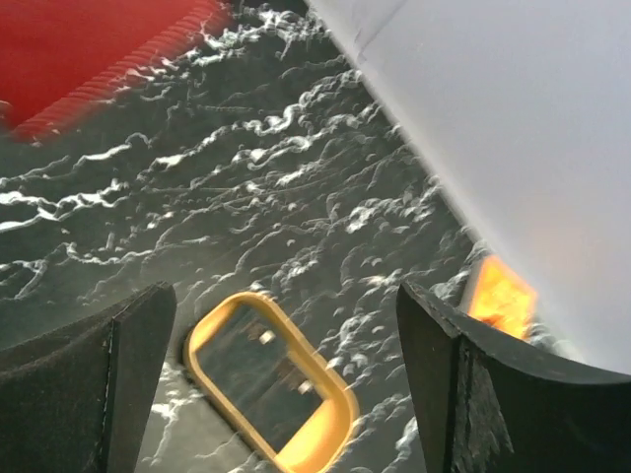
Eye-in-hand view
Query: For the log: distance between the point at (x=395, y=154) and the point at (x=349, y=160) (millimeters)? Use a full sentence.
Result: A straight line from the point at (x=395, y=154) to the point at (x=349, y=160) would be 102 mm long.
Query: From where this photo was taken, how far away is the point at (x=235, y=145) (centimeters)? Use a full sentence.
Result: From the lens, the point at (x=235, y=145) is about 55.2 cm away.
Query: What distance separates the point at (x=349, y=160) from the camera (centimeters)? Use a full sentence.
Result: The depth of the point at (x=349, y=160) is 65.0 cm.
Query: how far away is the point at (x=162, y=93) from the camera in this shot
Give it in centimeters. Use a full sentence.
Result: Looking through the camera, the point at (x=162, y=93) is about 52.2 cm away.
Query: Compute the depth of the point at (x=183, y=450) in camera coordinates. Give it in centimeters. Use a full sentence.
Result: The distance between the lens and the point at (x=183, y=450) is 40.5 cm.
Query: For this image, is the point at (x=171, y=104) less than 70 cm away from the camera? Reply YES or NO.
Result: YES
